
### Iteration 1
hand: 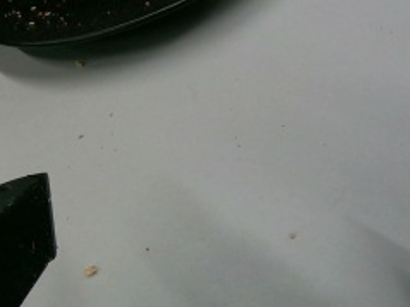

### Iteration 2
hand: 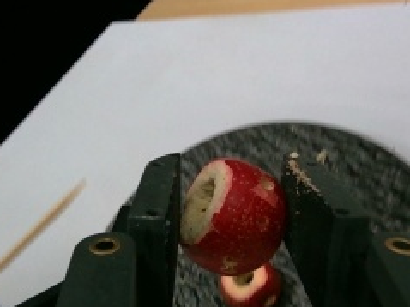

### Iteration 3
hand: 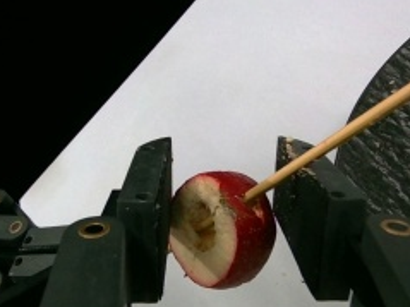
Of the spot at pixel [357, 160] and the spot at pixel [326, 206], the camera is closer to the spot at pixel [326, 206].
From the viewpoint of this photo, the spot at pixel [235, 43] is 337 mm away.
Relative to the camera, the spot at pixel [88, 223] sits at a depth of 69 mm.
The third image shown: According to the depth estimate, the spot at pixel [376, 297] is 64 mm from the camera.
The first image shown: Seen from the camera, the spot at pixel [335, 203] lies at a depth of 122 mm.
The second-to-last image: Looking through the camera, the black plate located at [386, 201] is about 183 mm away.
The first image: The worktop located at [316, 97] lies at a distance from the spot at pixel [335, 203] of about 48 mm.
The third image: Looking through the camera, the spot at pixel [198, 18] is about 423 mm away.
